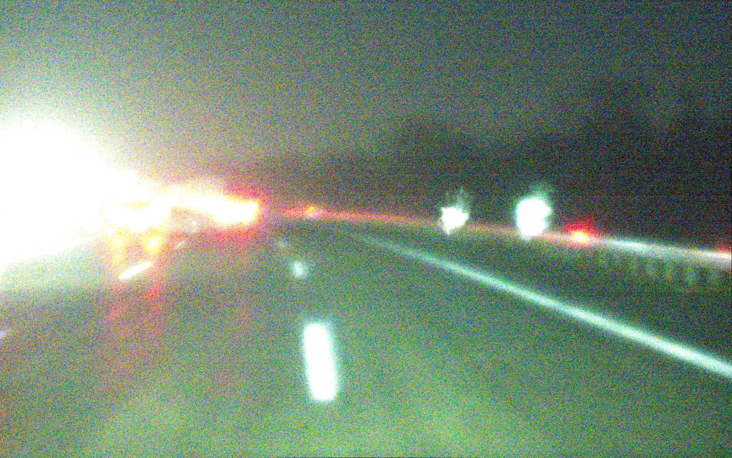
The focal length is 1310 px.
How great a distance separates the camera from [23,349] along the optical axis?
14229 millimetres

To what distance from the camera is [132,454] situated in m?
8.11

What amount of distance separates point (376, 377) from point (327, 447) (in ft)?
9.96

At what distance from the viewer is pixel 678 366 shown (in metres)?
12.7

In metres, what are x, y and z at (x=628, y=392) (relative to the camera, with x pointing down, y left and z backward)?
(1.37, -2.17, -10.68)

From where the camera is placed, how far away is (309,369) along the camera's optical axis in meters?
11.9

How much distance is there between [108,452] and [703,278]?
21.7m

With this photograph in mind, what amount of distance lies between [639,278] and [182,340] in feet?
50.4

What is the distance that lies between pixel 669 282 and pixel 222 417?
1813 centimetres

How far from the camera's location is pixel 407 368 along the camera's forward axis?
12.3 meters

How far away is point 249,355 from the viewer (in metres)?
13.4

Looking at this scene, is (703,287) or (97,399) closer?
(97,399)

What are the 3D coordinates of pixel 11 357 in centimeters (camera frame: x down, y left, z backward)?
(134, 358, -1326)

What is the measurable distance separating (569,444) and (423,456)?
0.99m

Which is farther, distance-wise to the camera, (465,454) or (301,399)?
(301,399)

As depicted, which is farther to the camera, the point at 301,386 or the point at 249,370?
the point at 249,370

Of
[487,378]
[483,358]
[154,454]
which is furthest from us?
[483,358]

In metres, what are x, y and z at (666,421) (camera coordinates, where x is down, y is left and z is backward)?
(1.39, -2.16, -9.30)

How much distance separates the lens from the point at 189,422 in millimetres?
9281

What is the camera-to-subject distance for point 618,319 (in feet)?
57.8

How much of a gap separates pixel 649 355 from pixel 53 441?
6.85 meters

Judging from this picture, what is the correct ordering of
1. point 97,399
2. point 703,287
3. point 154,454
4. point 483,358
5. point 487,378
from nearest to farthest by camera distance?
point 154,454 < point 97,399 < point 487,378 < point 483,358 < point 703,287

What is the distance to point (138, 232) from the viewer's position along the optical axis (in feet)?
177
